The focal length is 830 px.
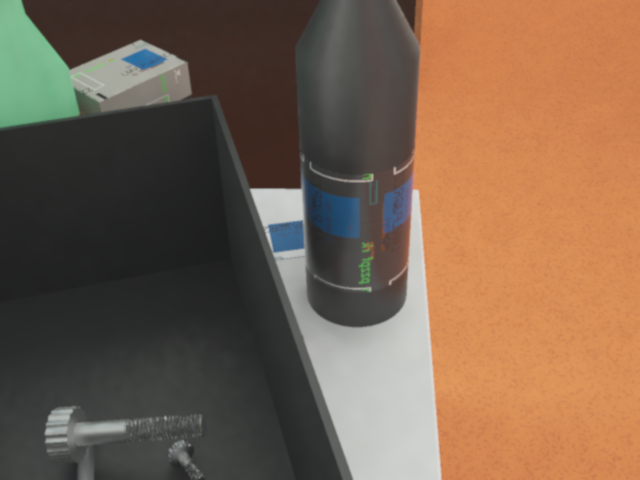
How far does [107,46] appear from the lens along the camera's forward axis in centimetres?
114.5

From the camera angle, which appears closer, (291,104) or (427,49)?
(291,104)

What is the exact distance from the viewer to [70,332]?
0.695 metres

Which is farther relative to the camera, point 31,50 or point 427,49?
point 427,49

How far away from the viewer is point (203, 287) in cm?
73.5

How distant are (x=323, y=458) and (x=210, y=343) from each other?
0.270m

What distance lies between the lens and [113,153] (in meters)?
0.666

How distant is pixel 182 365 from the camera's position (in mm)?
663

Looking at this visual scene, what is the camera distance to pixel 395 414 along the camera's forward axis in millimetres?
624

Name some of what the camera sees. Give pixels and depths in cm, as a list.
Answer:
- bolt [81, 434]: 56.7 cm

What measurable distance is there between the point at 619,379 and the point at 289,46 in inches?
36.59

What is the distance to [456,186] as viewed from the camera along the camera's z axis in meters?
2.088

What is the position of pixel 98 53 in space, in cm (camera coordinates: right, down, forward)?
(-30.8, -25.9, 115.2)

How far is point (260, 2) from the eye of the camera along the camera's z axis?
3.590ft

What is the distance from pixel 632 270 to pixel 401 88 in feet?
4.659

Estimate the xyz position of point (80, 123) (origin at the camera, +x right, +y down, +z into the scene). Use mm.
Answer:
(-186, -90, 643)

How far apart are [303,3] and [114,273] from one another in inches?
20.33

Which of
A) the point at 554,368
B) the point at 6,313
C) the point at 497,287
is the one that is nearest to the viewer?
the point at 6,313
